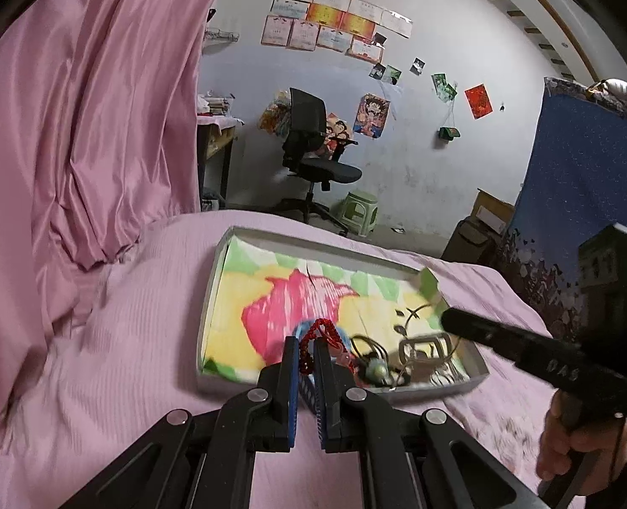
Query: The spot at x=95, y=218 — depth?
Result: 17.3 in
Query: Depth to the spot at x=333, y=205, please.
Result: 84.1 in
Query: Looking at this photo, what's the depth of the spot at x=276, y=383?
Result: 3.3 in
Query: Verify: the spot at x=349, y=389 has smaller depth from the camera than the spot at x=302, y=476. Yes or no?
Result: yes
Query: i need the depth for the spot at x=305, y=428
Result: 6.8 in
